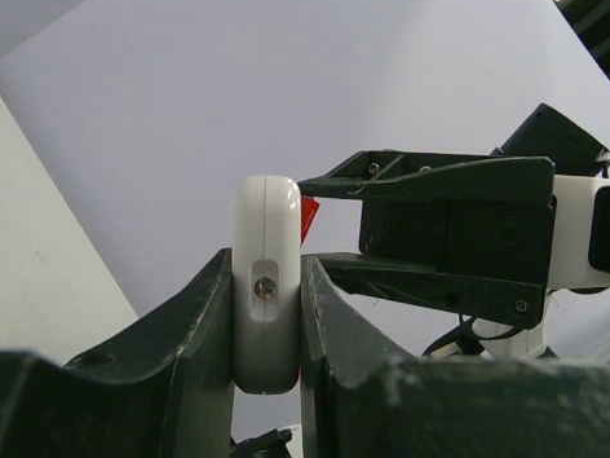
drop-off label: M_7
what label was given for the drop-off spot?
the drop-off label is M_7.
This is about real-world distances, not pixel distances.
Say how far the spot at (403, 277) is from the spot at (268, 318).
15.6 centimetres
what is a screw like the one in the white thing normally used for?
holding parts together
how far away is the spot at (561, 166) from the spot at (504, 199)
9.5 centimetres
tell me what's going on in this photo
a gripper's dark fingers are holding a rounded white object with a screw in it, while another black and white robot gripper reaches in from the right.
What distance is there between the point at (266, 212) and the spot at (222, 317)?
3.1 centimetres
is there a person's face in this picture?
no, there's no face anywhere in the picture.
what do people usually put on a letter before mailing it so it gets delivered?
a postage stamp
